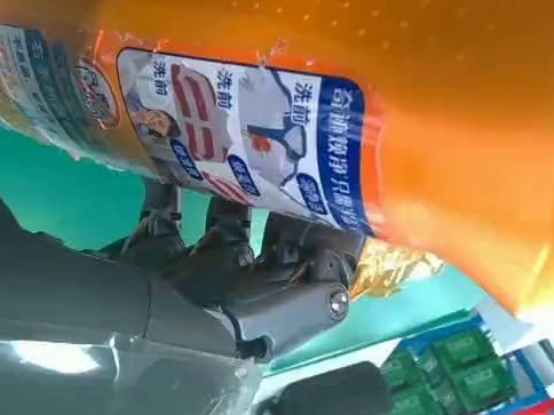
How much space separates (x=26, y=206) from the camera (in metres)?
0.35

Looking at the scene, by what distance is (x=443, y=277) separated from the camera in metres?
0.74

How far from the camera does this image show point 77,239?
0.39 m

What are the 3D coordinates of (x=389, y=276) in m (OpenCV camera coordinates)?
(0.152, 0.092, 0.660)

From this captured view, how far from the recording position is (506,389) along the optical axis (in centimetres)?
278.2

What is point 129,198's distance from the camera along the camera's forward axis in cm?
37.5

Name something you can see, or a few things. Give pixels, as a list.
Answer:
- bottle (528, 128)

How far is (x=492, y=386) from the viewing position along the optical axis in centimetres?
280.2

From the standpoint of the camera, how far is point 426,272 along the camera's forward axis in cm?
70.0

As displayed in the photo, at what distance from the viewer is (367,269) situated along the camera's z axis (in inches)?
24.19
